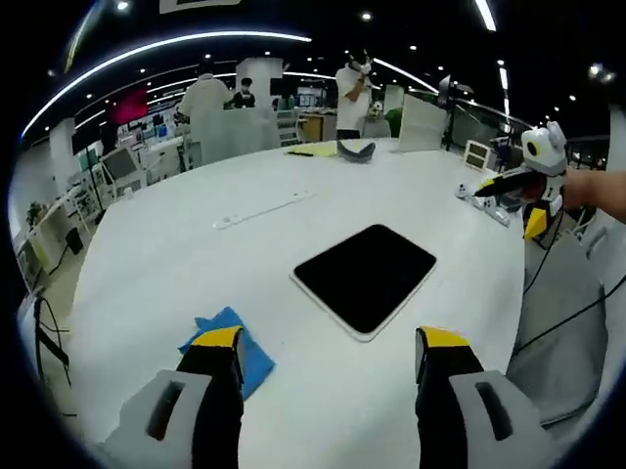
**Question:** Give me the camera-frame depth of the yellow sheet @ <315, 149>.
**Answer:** 97.5 cm

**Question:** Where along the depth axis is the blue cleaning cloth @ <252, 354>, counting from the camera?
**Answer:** 20.2 cm

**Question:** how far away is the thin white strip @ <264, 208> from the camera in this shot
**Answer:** 48.9 cm

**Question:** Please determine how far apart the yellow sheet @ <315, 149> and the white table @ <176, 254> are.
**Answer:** 83.6 cm

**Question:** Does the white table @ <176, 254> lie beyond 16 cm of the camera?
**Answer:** Yes

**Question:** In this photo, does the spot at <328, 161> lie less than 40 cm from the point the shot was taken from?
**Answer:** No

